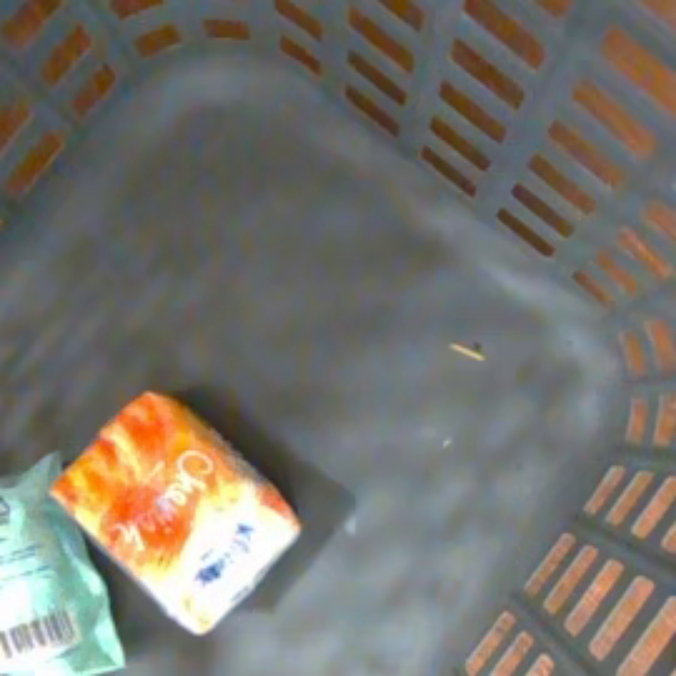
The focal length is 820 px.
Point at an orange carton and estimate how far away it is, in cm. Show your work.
Location: (161, 491)
Endpoints: (101, 431), (253, 584)
Span in pixels = √((253 - 101)² + (584 - 431)²) = 216 px
Real span ≈ 7.5 cm
Depth = focal length · real span / span in pixels = 820 · 7.5 / 216 = 28.5 cm
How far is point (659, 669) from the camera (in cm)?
19.0
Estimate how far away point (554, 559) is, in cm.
29.1
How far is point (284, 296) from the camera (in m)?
0.308
